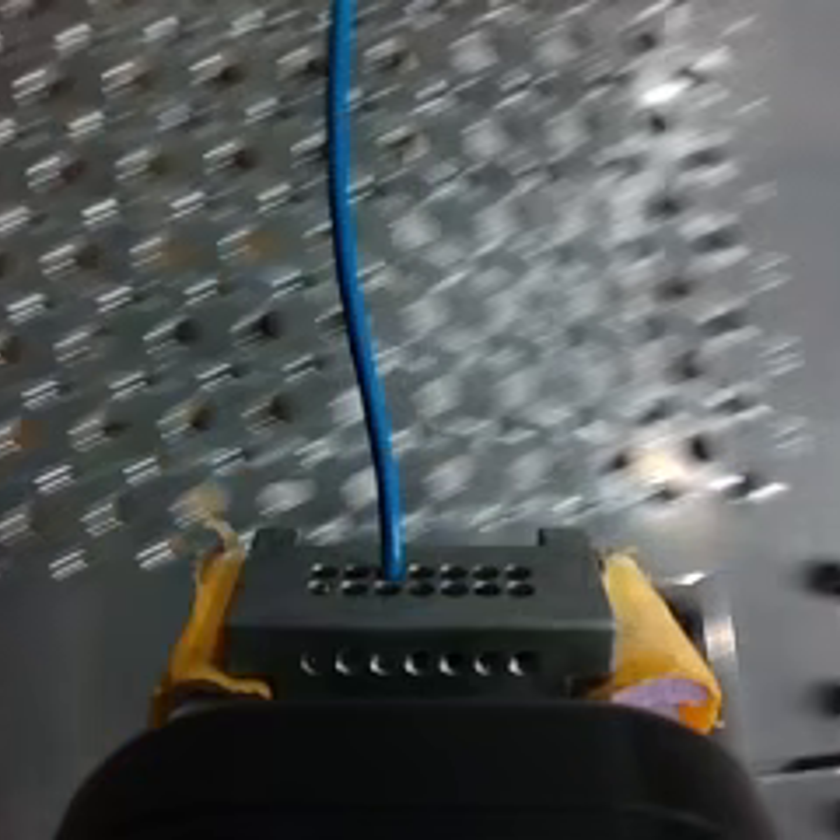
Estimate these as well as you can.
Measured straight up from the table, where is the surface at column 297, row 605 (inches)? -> 5.4 inches
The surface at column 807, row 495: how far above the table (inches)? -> 0.0 inches
